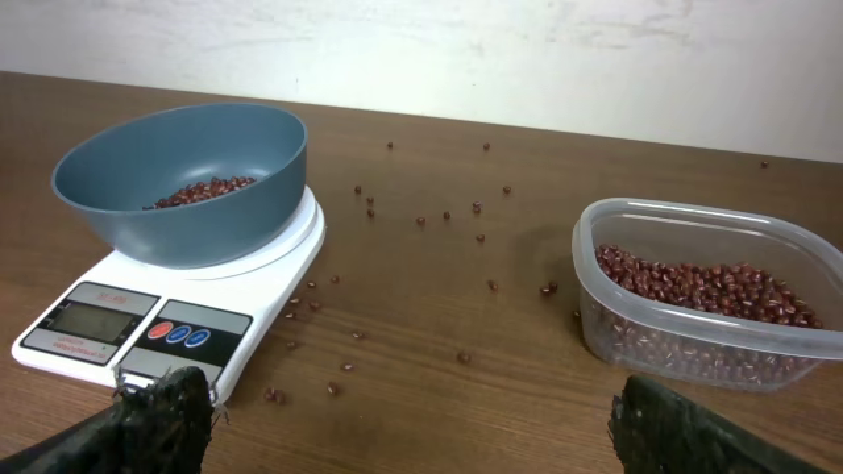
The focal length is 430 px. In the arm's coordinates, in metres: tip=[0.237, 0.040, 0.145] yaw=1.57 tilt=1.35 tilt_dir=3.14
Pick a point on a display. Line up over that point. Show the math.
Display: pixel (91, 320)
Where the gripper would land: below the image
Gap right in the image: about -0.223 m
Gap up in the image: about 0.140 m
Image right, in the arm's axes = (cos(yaw), sin(yaw)) = (cos(1.57), sin(1.57)) = (0.001, 1.000)
Image up, in the arm's axes = (-sin(yaw), cos(yaw)) = (-1.000, 0.001)
Move = gap right * image right + gap up * image up = -0.223 * (0.001, 1.000) + 0.140 * (-1.000, 0.001) = (-0.140, -0.223) m
Goal = tip + move = (0.237, 0.040) + (-0.140, -0.223) = (0.097, -0.183) m
Length of the move = sqrt((-0.140)^2 + (-0.223)^2) = 0.263 m
Lined up already (within 0.02 m)? 0.263 >= 0.02, so no
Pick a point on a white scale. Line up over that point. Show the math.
White scale: pixel (285, 250)
Where the gripper would land: below the image
Gap right in the image: about -0.103 m
Gap up in the image: about 0.199 m
Image right, in the arm's axes = (cos(yaw), sin(yaw)) = (cos(1.57), sin(1.57)) = (0.001, 1.000)
Image up, in the arm's axes = (-sin(yaw), cos(yaw)) = (-1.000, 0.001)
Move = gap right * image right + gap up * image up = -0.103 * (0.001, 1.000) + 0.199 * (-1.000, 0.001) = (-0.199, -0.103) m
Goal = tip + move = (0.237, 0.040) + (-0.199, -0.103) = (0.038, -0.063) m
Length of the move = sqrt((-0.199)^2 + (-0.103)^2) = 0.224 m
Lined up already (within 0.02 m)? 0.224 >= 0.02, so no
